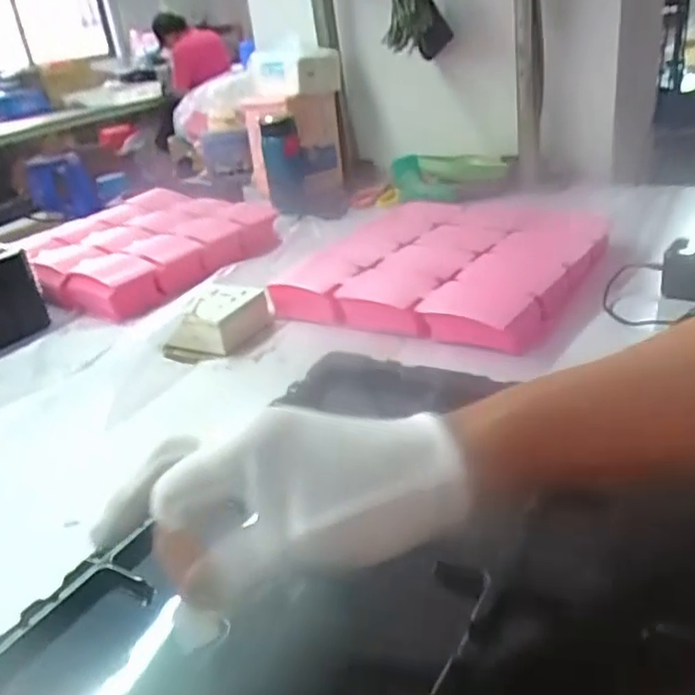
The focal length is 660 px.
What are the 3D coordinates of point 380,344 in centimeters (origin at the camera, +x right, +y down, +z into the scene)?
(3.5, -0.3, 69.1)

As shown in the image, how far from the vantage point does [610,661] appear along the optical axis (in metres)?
0.321

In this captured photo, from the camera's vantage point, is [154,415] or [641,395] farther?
[154,415]

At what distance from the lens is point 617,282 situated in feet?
2.339

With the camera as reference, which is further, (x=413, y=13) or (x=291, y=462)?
(x=413, y=13)

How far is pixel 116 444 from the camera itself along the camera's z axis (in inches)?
24.05

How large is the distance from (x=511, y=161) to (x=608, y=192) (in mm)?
170

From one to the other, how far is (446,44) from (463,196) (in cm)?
26.6

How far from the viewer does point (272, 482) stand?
0.252 meters

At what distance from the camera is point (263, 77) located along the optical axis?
3.969ft

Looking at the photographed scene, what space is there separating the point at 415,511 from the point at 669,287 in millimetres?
542

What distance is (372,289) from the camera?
70.5 cm

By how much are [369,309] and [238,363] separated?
14.5cm

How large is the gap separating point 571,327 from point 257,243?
49.4cm

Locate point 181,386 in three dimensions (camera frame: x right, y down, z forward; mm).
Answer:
(-167, 40, 661)

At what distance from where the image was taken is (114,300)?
31.48 inches

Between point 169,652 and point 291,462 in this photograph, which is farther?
point 169,652

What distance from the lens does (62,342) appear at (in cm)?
77.4

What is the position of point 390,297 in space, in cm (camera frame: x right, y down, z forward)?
(4.5, -5.3, 69.4)

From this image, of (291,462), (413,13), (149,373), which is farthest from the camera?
(413,13)

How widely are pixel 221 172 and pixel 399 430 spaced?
1226 millimetres

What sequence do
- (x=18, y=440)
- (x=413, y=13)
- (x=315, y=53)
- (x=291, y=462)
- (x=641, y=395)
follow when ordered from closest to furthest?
(x=291, y=462), (x=641, y=395), (x=18, y=440), (x=413, y=13), (x=315, y=53)

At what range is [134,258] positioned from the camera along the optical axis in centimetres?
86.6
